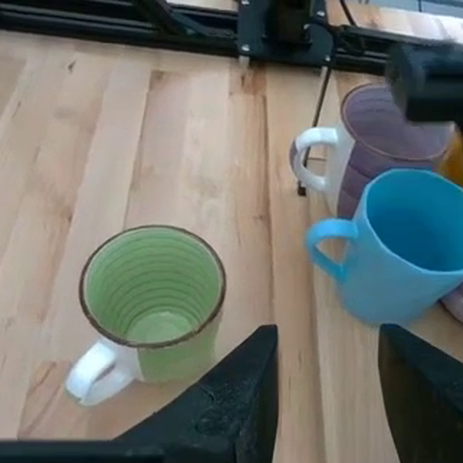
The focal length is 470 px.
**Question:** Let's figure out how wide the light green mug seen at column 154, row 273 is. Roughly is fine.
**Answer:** Roughly 79 mm

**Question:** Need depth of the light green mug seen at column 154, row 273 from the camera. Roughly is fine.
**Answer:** Roughly 336 mm

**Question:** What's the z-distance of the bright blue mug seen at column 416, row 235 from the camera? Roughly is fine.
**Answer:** Roughly 350 mm

